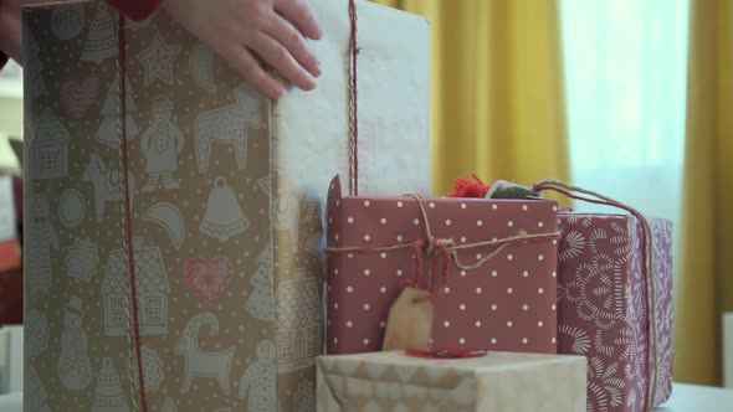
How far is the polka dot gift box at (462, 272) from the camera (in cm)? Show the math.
Opposite edges: (326, 264), (557, 264)
Actual size ≈ 19.1 cm
Apparent size = 557 − 326 = 231 px
Focal length ≈ 1630 px
Distance from the camera = focal length × actual size ÷ apparent size = 1630 × 19.1 ÷ 231 = 134.8 cm
